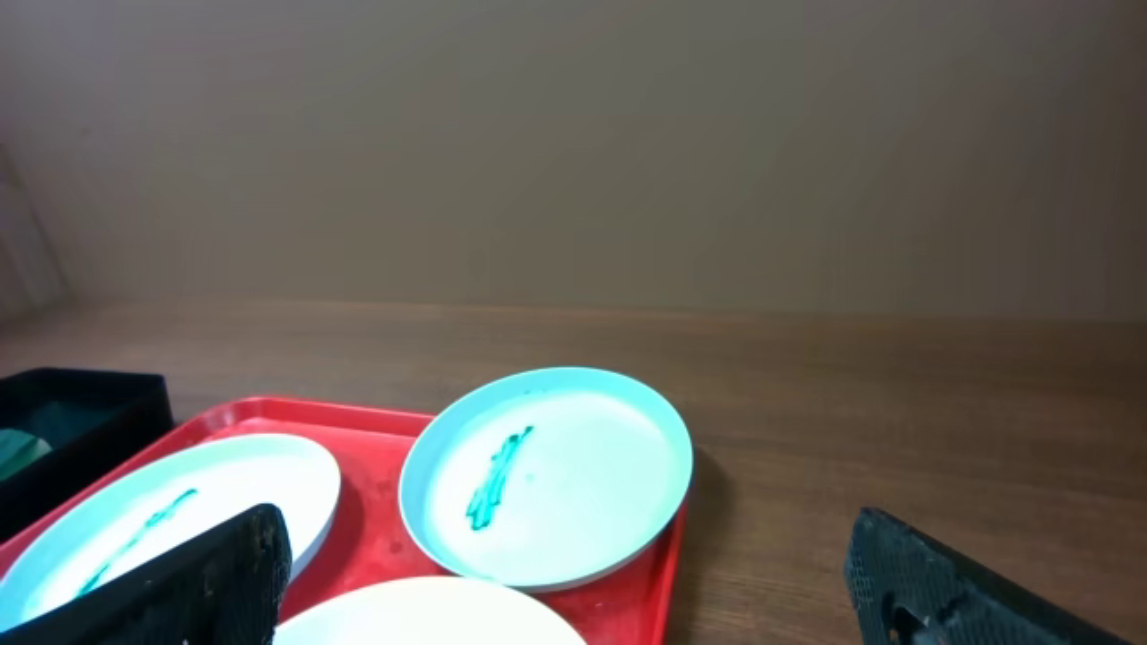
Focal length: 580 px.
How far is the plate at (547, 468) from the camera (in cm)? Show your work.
Physical span ≈ 18.0 cm
Edge pixels: (400, 479), (689, 479)
Apparent span = 689 − 400 = 289 px
Distance from the camera = focal length × physical span ÷ apparent span = 580 × 18.0 ÷ 289 = 36.1 cm
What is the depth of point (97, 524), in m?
0.377
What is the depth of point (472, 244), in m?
0.673
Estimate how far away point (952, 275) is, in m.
0.551
